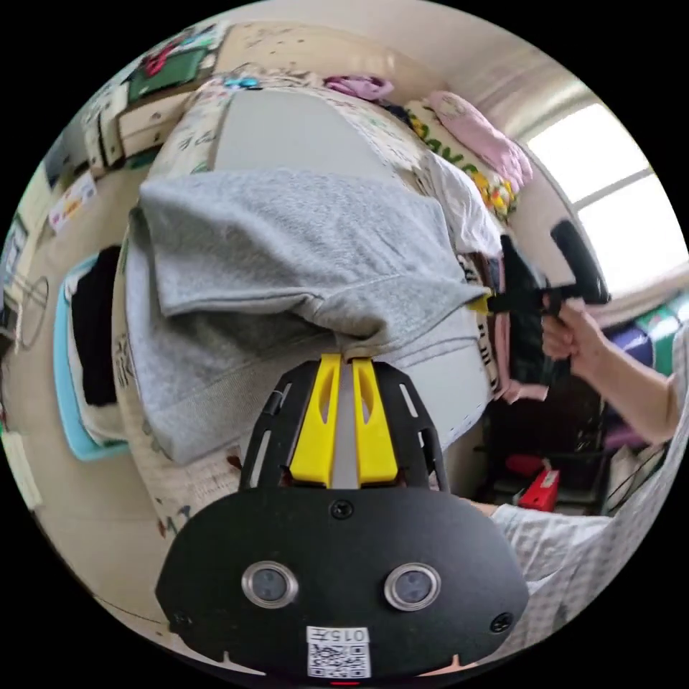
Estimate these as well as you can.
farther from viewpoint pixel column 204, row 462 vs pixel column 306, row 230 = Pixel column 306, row 230
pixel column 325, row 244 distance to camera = 20.7 cm
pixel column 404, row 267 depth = 25.8 cm
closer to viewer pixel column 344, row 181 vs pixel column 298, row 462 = Pixel column 298, row 462
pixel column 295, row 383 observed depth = 9.6 cm
